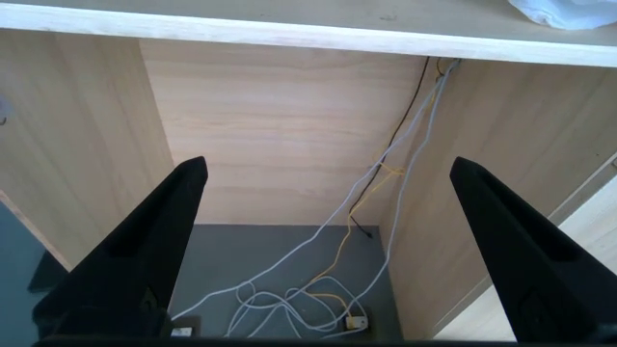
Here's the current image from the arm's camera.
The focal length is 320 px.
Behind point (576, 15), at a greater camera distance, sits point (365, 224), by 105 cm.
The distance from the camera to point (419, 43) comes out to 25 cm.
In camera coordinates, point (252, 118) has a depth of 94 cm.
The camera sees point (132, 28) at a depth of 24 cm.
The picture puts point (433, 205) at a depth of 90 cm.
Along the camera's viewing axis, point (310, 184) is 116 cm out.
